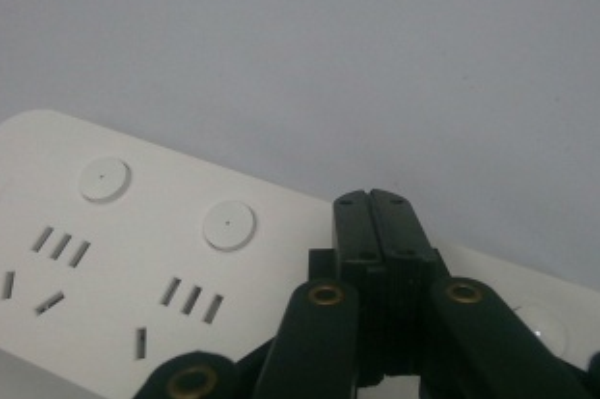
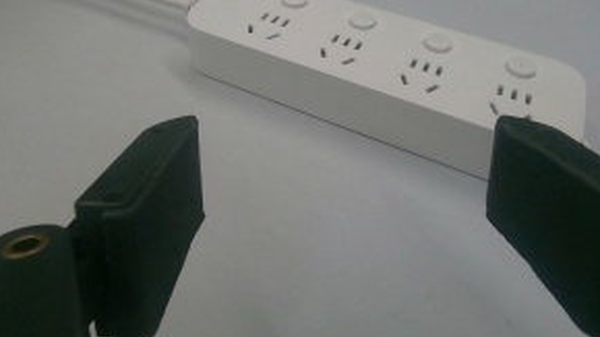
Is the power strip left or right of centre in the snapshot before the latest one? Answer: left
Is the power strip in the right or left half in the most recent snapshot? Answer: right
